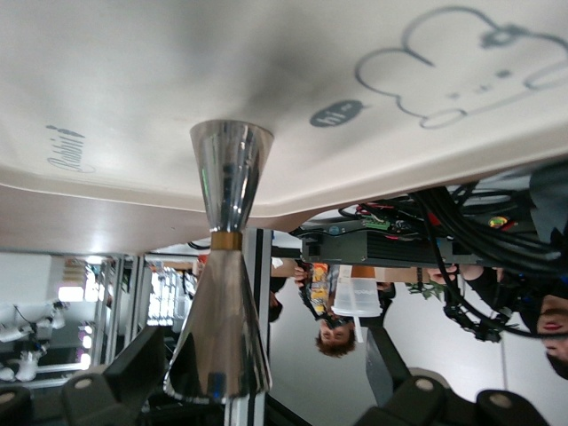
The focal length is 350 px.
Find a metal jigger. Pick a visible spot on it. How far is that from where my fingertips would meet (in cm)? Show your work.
Where the fingertips would meet: pixel (265, 346), depth ≈ 16.4 cm
Metal jigger: pixel (219, 364), depth ≈ 13.9 cm
Ahead = object depth - fingertip depth = 13.9 - 16.4 = -2.5 cm
Right of the fingertips ≈ -1.7 cm
Down from the fingertips ≈ -0.3 cm
Distance = √(ahead² + right² + down²) = √((-2.5)² + (-1.7)² + (-0.3)²) = 3.0 cm
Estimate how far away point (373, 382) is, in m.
0.136
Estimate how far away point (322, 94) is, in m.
0.129
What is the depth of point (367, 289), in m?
0.804
